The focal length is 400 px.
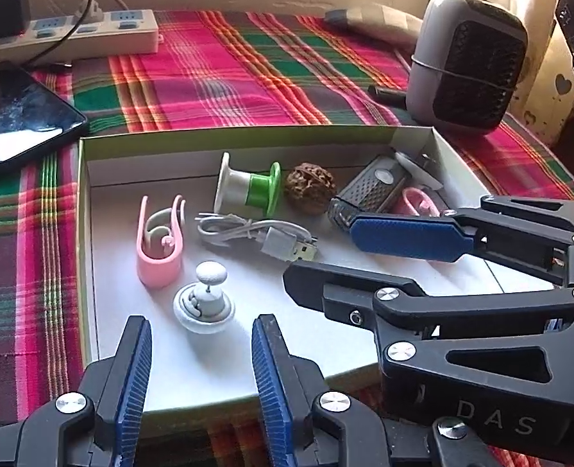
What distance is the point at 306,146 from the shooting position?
0.245 meters

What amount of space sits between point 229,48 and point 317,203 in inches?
9.93

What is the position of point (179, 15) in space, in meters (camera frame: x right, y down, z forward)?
(-0.123, -0.277, 0.432)

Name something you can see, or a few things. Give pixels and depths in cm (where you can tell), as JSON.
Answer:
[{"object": "cloth-covered counter", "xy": [9, 304], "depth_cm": 14.9}, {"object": "shallow cardboard tray", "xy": [83, 239]}, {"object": "small white knob", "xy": [204, 304], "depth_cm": 15.5}]

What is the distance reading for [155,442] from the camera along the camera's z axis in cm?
13.1

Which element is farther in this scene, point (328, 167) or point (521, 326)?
point (328, 167)

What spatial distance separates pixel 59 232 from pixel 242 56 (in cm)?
27.4

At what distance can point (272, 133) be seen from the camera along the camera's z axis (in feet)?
0.750

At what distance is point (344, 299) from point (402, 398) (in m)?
0.048

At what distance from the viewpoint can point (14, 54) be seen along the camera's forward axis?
27.6 centimetres

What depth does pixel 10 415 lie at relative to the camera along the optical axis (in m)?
0.118

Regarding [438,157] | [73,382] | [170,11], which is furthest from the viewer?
[170,11]

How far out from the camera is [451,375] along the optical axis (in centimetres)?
8.0

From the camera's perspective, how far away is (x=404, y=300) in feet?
0.369

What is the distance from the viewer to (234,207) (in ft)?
0.666

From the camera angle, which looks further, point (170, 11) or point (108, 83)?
point (170, 11)

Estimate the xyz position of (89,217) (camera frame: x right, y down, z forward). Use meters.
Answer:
(-0.103, -0.008, 0.188)

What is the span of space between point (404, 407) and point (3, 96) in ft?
1.062
